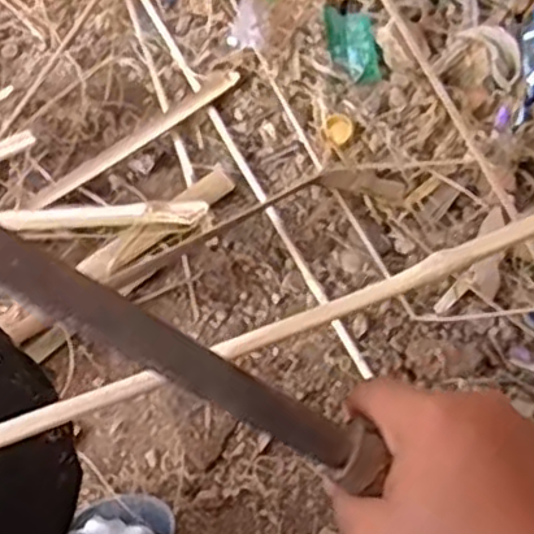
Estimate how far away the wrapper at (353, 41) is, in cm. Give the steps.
Endpoints: (333, 6), (358, 85)
Physical size: about 10.2 cm
Size in pixels = sqrt((358 - 333)^2 + (85 - 6)^2) = 83 px
Focal length: about 810 px
Distance = focal length * physical size / size in pixels = 810 * 10.2 / 83 = 99.5 cm
